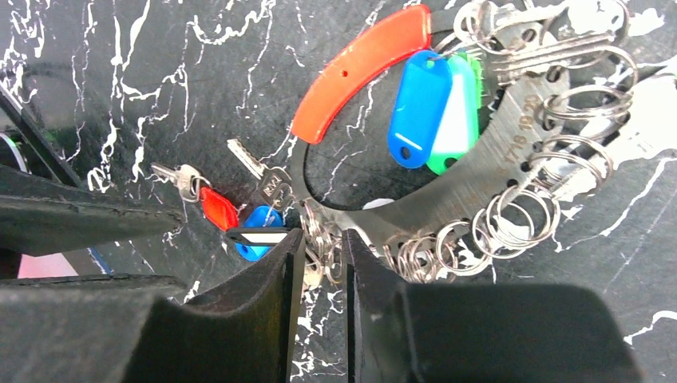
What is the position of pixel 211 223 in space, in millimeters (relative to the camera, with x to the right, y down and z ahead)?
(-87, 19, 237)

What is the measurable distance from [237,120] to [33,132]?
0.282 metres

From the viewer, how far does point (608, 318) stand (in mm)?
32

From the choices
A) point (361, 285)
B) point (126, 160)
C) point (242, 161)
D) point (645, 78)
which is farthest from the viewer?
point (126, 160)

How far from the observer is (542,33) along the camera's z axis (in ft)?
0.383

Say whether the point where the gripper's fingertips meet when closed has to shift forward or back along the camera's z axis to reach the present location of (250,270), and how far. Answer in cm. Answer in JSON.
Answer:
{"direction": "back", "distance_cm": 5.4}

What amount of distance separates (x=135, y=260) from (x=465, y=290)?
34.4 centimetres

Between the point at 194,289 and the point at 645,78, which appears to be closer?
the point at 645,78

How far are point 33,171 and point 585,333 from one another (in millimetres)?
449

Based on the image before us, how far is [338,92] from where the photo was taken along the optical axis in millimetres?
156

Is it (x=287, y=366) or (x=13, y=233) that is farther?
(x=13, y=233)

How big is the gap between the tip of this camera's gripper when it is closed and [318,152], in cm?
4.8

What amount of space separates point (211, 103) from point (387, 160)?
11.4 cm

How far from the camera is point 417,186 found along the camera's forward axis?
0.511ft

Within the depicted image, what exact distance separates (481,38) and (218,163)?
16.0 cm

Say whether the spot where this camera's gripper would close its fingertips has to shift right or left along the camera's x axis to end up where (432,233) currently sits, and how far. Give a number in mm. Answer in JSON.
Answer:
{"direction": "right", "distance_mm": 51}

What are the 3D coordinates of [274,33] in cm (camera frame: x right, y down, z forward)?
(-3.2, -7.9, 16.9)

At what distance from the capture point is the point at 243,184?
21.0 centimetres

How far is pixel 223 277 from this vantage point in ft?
0.819

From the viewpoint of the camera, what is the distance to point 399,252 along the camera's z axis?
170 millimetres

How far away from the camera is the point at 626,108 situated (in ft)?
0.367

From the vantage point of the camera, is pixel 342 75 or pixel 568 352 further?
pixel 342 75

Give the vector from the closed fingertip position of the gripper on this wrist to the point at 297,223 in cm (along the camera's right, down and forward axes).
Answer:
(-1.6, -0.2, 4.9)

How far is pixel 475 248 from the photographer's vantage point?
15.1 cm

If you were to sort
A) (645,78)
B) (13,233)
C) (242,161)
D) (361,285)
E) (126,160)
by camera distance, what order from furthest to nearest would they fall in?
(126,160), (242,161), (13,233), (645,78), (361,285)

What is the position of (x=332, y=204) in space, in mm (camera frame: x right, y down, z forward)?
(-3, 5, 182)

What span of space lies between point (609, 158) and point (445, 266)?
2.99 inches
